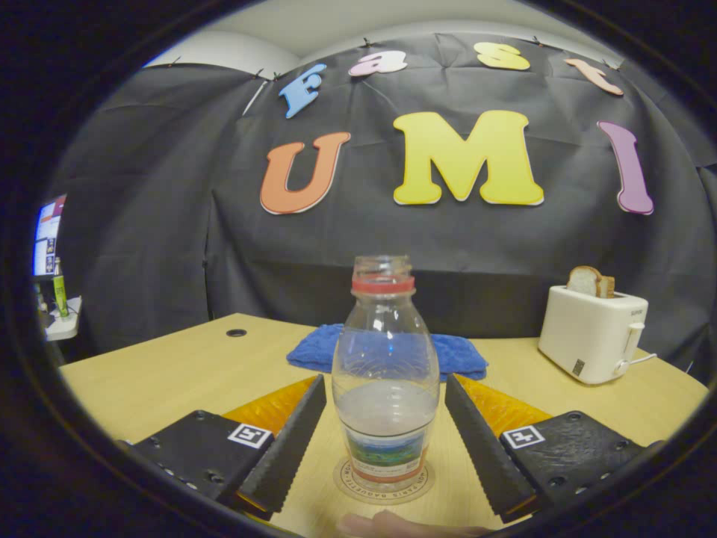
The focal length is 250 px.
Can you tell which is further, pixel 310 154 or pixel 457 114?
pixel 310 154

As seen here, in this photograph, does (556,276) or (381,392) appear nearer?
(381,392)

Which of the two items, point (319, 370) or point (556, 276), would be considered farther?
point (556, 276)

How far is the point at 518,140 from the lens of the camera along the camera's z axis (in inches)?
16.48

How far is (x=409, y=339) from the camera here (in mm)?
114

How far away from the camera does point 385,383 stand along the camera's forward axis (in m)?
0.108

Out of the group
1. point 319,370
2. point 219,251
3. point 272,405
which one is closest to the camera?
point 272,405

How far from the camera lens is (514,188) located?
44.0 cm

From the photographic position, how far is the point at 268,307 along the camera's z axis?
2.626 feet

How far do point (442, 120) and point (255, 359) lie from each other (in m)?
0.790

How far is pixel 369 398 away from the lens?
10.8 centimetres

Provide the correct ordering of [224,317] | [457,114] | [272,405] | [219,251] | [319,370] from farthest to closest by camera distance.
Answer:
[219,251]
[224,317]
[457,114]
[319,370]
[272,405]

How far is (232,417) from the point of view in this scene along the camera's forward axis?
0.267 ft

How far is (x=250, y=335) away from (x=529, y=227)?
2.354ft

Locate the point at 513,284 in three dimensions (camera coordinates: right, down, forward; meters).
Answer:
(0.347, 0.038, 0.459)

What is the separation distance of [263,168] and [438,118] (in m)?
0.685

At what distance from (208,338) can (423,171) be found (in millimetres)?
707

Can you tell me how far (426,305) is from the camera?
0.558 m

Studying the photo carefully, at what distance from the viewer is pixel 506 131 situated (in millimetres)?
433

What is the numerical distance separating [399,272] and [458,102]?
0.713m

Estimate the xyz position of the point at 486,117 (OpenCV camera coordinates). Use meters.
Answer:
(0.325, -0.472, 0.454)

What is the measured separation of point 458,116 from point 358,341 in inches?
27.48

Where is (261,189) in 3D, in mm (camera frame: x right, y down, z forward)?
(-382, -346, 832)
